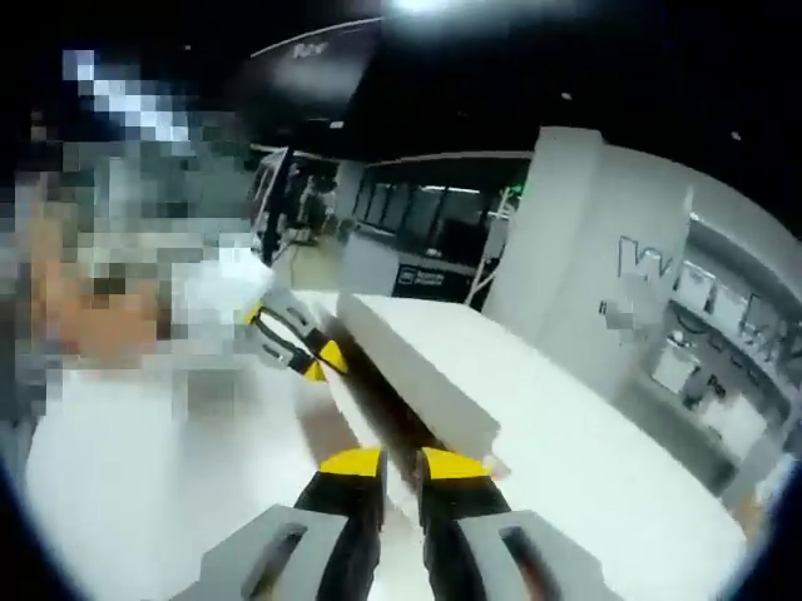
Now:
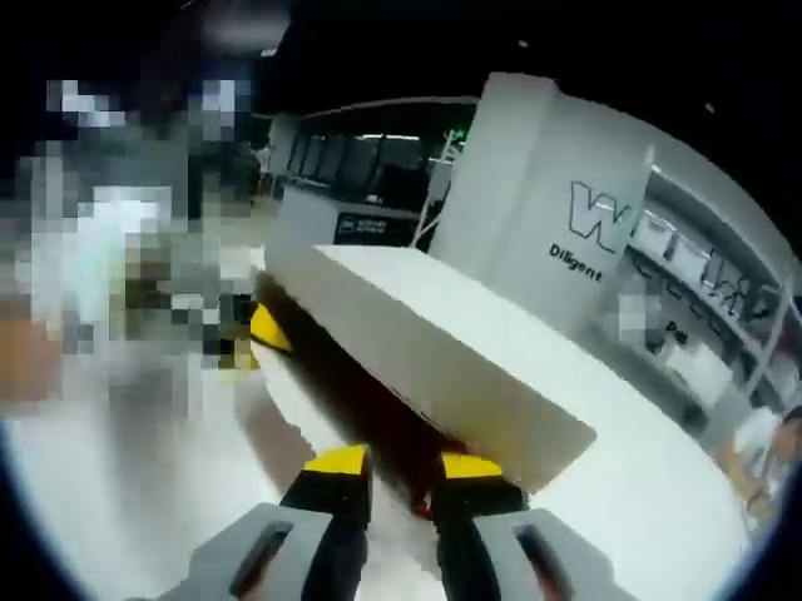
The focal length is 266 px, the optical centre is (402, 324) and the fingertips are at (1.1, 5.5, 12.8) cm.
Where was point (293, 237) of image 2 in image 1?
[356, 283]
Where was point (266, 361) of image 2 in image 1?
[328, 378]
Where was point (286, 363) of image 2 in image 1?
[346, 382]
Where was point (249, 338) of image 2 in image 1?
[316, 358]
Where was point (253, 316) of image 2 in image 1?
[321, 344]
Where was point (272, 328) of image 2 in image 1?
[336, 354]
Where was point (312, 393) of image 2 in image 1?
[367, 406]
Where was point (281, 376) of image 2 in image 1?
[341, 391]
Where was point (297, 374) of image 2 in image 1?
[355, 391]
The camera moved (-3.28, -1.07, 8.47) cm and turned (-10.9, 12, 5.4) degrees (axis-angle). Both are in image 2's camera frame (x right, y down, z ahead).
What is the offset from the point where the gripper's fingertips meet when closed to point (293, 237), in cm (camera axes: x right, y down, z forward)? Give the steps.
In image 1: (356, 283)
Lens distortion: too large to triangulate
Depth ≈ 16.9 cm
Right of the camera ≈ -7.6 cm
Down from the camera ≈ -6.2 cm
From the fingertips = (right, down, depth) − fingertips = (-7.6, -6.2, 16.9) − (1.1, 5.5, 12.8) = (-8.7, -11.7, 4.1) cm
If I closed now, would that point be between the fingertips? no
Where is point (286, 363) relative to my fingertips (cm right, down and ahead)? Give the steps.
In image 1: (346, 382)
Lens distortion: small
With the camera's turn undone = (346, 382) rotated by (10.9, -12, -5.4) degrees = (290, 340)
Parallax in y = 340 − 363 = -23 px
Pixels from centre = 340 − 324 = 16 px
Depth = (focal length × move down − pixels from centre × move ahead) ÷ parallax = (266 × (-1.07) − 16 × 8.47) ÷ (-23) = (-284.62 − 135.52) ÷ (-23) = -420.14 ÷ (-23) = 18.3 cm
Right of the camera ≈ -8.6 cm
Down from the camera ≈ 2.9 cm
From the fingertips = (right, down, depth) − fingertips = (-8.6, 2.9, 18.3) − (1.1, 5.5, 12.8) = (-9.7, -2.6, 5.5) cm
If I closed now, would that point be between the fingertips? no
